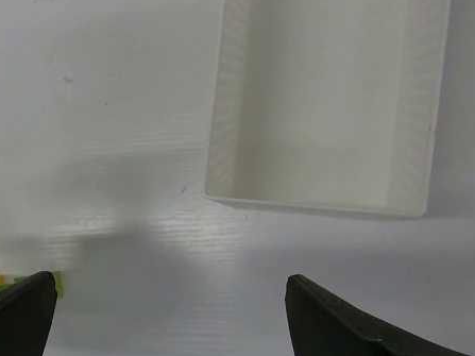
Q1. Should the end effector go left or right so it's aligned with the white tray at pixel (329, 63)?
1: left 2: right
A1. 2

Q2. How much distance separates the camera from the white tray?
1: 452 mm 2: 319 mm
A2. 2

